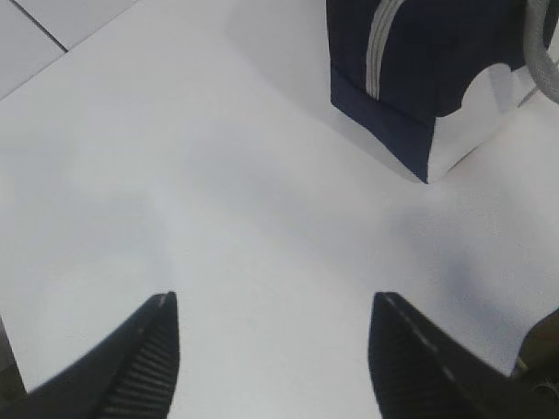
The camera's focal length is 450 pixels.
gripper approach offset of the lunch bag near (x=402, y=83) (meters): 0.25
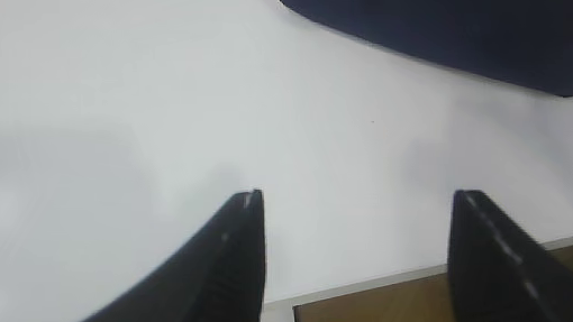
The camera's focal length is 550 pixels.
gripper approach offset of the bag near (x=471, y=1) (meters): 0.19
